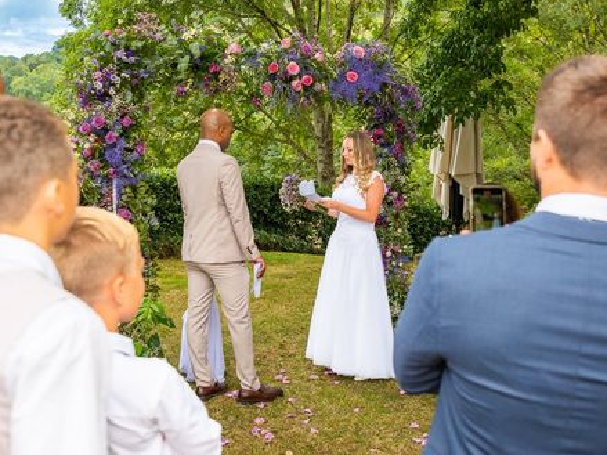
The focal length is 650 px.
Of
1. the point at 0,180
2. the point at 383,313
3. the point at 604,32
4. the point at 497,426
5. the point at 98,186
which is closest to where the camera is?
the point at 0,180

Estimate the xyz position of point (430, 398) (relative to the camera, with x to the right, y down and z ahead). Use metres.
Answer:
(1.15, 1.54, 5.80)

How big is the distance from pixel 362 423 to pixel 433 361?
3805 millimetres

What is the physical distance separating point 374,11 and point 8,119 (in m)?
16.8

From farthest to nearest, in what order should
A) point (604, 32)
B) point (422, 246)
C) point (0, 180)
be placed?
point (604, 32), point (422, 246), point (0, 180)

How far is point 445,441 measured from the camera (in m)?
1.75

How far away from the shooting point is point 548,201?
5.18 ft

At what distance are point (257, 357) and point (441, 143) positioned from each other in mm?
3490

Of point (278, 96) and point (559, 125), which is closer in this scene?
point (559, 125)

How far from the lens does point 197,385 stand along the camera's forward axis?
236 inches

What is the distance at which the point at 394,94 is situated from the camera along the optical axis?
668 cm

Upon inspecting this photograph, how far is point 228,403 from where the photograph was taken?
570cm

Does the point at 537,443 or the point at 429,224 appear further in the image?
the point at 429,224

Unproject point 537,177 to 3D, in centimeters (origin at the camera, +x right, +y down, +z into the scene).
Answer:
(60, -13, 164)

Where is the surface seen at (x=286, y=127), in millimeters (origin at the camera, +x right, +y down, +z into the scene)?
(-416, -2512, 16374)

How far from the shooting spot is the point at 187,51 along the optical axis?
546 cm

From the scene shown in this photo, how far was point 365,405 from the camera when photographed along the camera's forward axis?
18.5 ft

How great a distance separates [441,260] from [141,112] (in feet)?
14.0

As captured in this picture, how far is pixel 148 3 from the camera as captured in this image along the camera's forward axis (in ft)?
43.2

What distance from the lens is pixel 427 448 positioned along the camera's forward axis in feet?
5.95

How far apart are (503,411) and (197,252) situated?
165 inches

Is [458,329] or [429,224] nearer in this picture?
[458,329]

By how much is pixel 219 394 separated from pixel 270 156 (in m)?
14.1
